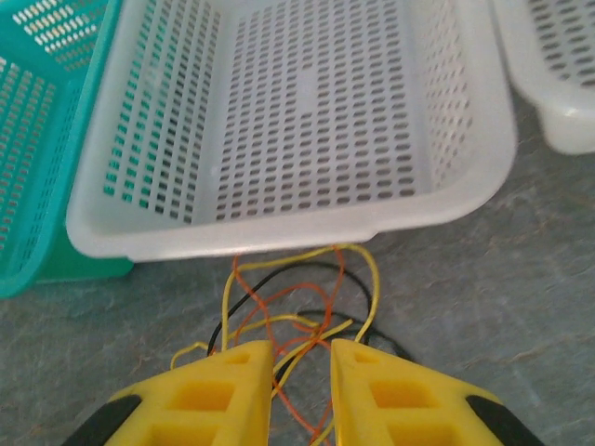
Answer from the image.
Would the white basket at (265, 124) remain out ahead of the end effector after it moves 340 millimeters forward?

no

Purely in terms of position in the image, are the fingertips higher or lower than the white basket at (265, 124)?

lower

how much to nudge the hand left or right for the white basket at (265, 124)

33 millimeters to the left

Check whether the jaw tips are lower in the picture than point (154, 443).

no

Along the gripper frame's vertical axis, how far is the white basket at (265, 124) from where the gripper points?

5 millimeters up

